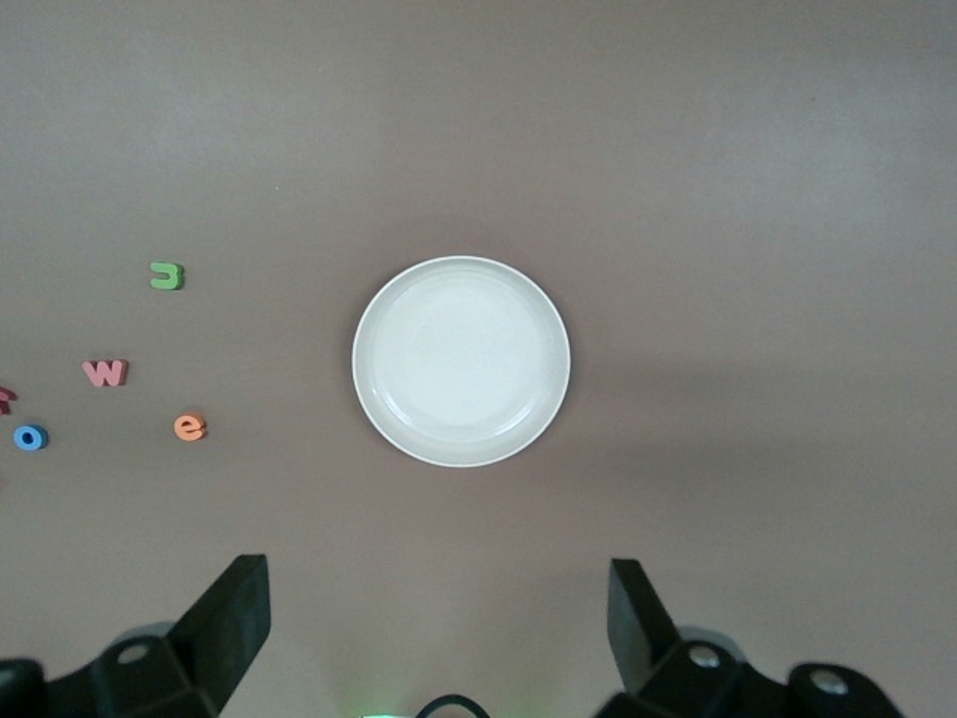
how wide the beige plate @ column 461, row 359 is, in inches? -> 7.8 in
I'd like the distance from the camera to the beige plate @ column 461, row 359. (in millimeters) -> 547 mm
